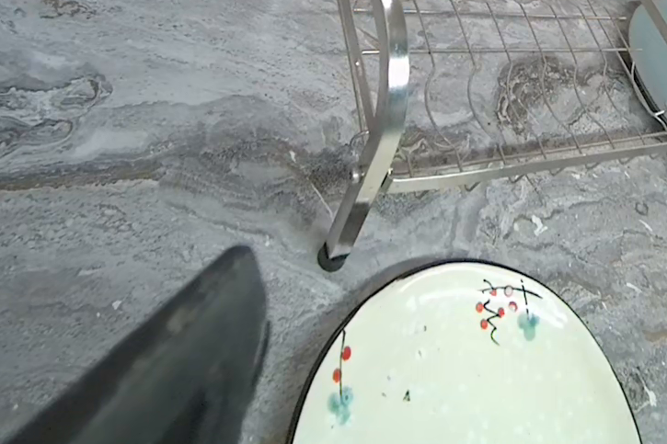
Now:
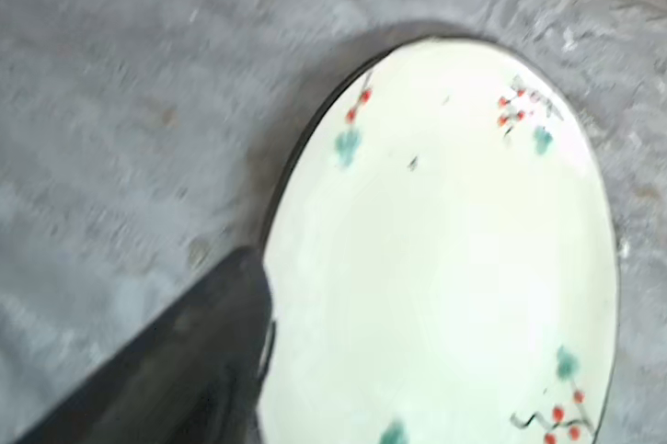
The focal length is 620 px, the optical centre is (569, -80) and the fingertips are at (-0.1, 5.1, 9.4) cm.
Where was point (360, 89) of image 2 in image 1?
[339, 350]
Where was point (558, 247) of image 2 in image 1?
[571, 421]
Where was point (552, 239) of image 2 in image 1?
[562, 415]
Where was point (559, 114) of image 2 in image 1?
[537, 294]
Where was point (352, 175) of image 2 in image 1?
[352, 427]
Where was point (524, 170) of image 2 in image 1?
[518, 359]
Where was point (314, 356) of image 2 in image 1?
out of view
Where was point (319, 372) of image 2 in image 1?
out of view
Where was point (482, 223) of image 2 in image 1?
[488, 426]
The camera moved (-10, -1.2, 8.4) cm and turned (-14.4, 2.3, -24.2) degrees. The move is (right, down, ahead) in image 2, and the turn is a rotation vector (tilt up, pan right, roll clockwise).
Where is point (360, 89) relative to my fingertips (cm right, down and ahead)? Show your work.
Match in image 1: (339, 350)
Lens distortion: small, but non-square pixels can throw off triangulation
Estimated depth: about 26.5 cm
Right of the camera: about -8.9 cm
Down from the camera: about 6.7 cm
Offset = (right, down, depth) - fingertips = (-8.9, 6.7, 26.5) - (-0.1, 5.1, 9.4) = (-8.8, 1.6, 17.1) cm
Is that point where the fingertips would close? no
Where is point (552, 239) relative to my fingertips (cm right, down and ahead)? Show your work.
Match in image 1: (562, 415)
Lens distortion: small, but non-square pixels can throw off triangulation
Estimated depth: about 32.9 cm
Right of the camera: about -0.9 cm
Down from the camera: about 15.8 cm
Offset = (right, down, depth) - fingertips = (-0.9, 15.8, 32.9) - (-0.1, 5.1, 9.4) = (-0.8, 10.7, 23.5) cm
Is that point where the fingertips would close? no
